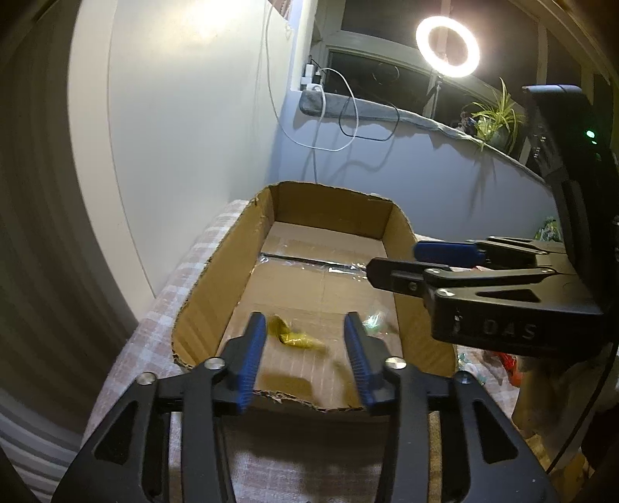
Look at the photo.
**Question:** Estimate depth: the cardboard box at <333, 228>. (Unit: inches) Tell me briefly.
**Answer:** Maybe 12.9 in.

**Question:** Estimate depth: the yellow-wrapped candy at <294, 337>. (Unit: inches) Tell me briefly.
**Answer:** Maybe 7.5 in.

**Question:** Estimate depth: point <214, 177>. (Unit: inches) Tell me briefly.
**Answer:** Maybe 12.7 in.

